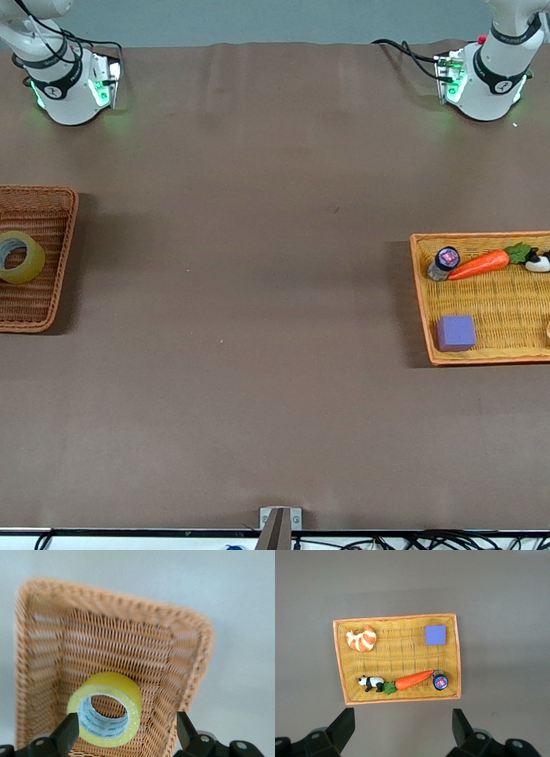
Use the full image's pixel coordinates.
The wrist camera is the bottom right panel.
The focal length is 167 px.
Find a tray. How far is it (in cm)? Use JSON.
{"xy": [395, 618], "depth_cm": 53.3}
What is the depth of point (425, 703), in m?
0.630
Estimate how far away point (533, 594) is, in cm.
58.5
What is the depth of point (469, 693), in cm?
62.7
